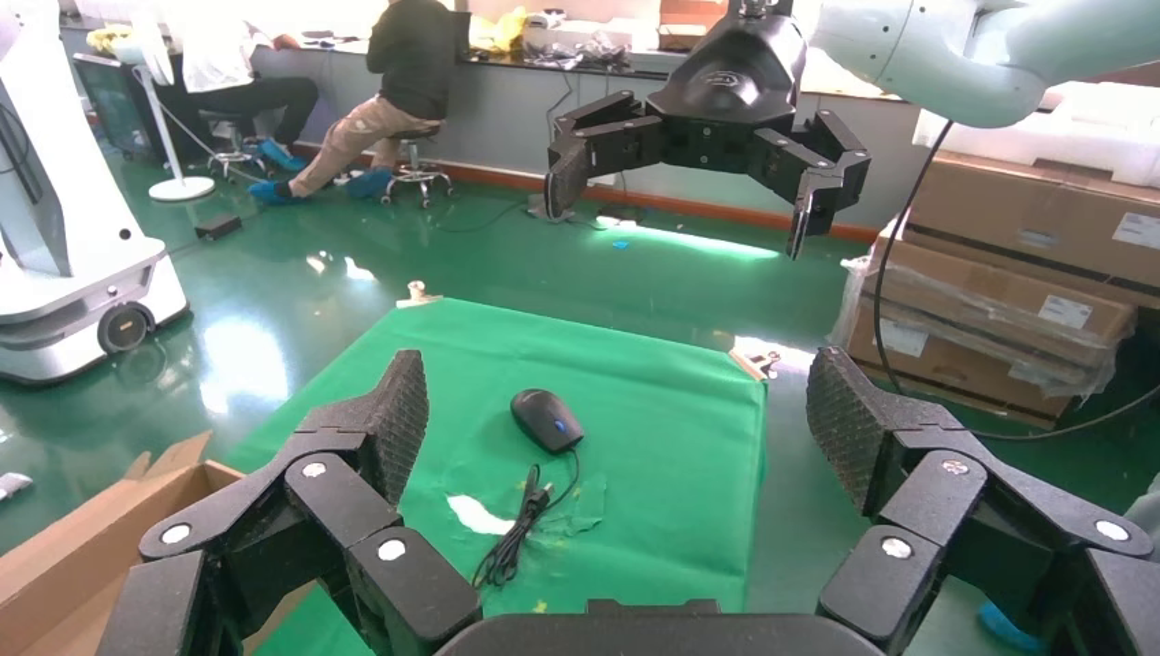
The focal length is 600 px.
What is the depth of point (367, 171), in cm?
348.2
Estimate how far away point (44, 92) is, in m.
1.68
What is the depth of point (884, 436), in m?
0.12
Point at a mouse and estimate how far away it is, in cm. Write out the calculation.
Position in the image: (545, 418)
Edge pixels: (521, 390), (569, 448)
Span in the image = sqrt((569 - 521)^2 + (448 - 390)^2) = 75 px
Physical span: about 9.5 cm
Distance from the camera = focal length * physical span / span in the image = 600 * 9.5 / 75 = 76.0 cm
